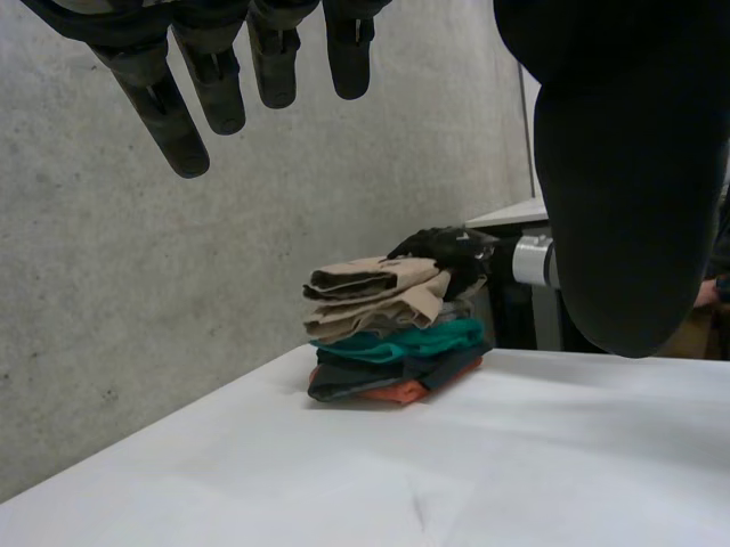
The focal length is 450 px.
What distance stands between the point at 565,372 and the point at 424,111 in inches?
45.74

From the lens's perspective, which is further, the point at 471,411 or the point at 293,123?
the point at 293,123

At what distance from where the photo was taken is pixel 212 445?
2.005 feet

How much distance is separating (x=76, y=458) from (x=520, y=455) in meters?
0.606

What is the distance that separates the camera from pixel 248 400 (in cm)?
75.1

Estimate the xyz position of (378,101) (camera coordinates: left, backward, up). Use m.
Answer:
(-0.035, -1.314, 0.517)

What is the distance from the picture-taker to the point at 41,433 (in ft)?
1.981

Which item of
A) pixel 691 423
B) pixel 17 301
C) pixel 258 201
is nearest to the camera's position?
pixel 691 423

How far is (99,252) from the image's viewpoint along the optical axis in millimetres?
674

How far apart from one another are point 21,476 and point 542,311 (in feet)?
5.290

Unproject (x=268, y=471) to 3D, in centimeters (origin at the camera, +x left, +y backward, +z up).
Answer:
(11.4, -52.2, -22.7)

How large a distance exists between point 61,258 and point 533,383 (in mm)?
690

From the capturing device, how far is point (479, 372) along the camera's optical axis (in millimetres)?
689

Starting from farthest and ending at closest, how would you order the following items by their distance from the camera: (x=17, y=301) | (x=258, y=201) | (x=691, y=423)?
(x=258, y=201) → (x=17, y=301) → (x=691, y=423)

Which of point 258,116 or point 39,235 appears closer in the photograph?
point 39,235

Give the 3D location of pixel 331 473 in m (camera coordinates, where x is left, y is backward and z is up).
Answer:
(0.039, -0.497, -0.219)

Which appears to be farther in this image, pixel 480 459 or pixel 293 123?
pixel 293 123

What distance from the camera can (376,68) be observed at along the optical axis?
4.303 ft

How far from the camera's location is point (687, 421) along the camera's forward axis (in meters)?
0.475

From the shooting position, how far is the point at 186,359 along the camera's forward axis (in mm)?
787

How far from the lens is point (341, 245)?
1157mm

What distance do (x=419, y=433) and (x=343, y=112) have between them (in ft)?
2.943

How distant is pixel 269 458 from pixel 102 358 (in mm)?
322
